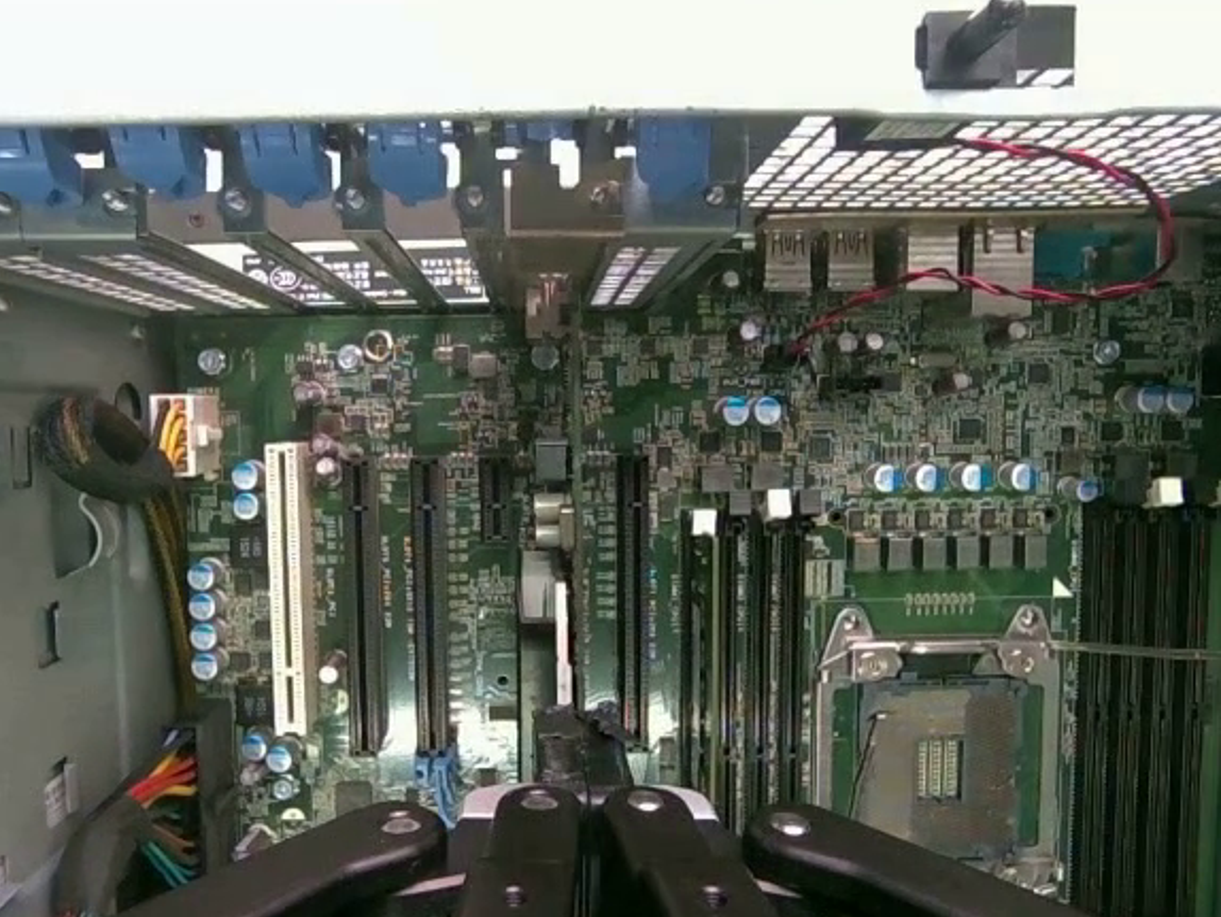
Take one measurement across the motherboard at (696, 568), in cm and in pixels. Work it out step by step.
Physical size ≈ 31.1 cm
Endpoints: (190, 531), (1202, 605)
Size in pixels = √((1202 - 190)² + (605 - 531)²) = 1015 px
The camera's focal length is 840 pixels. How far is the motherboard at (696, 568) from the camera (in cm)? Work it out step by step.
Depth = focal length · physical size / size in pixels = 840 · 31.1 / 1015 = 25.7 cm
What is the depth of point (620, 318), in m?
0.25
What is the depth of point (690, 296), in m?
0.25
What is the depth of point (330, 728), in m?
0.26
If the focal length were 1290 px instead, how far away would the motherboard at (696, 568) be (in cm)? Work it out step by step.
Depth = focal length · physical size / size in pixels = 1290 · 31.1 / 1015 = 39.5 cm
